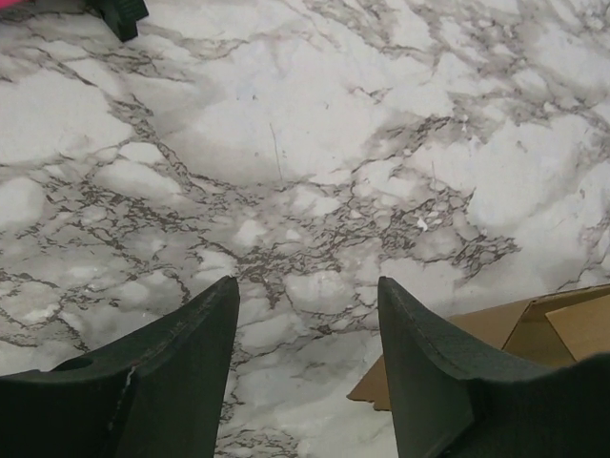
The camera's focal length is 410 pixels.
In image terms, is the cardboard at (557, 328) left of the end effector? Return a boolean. false
